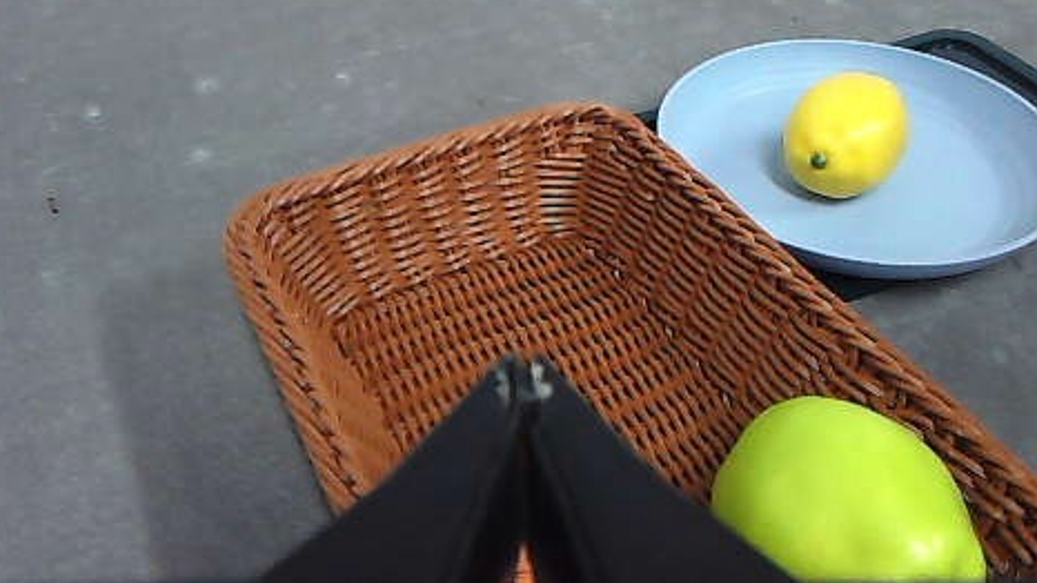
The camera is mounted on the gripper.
Q: Is the lemon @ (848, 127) closer to the image's left edge than to its right edge?
[A] no
[B] yes
A: A
Q: If a fog effect that thickens with distance were added to this image, which of the green apple or the lemon would stay more clearly visible?
[A] the lemon
[B] the green apple
A: B
Q: If the green apple and the lemon were towed in a line straight toward the camera, would the lemon be in front?
[A] yes
[B] no
A: B
Q: If the wrist turned the camera away from the lemon, would it be turning right or left?
[A] left
[B] right
A: A
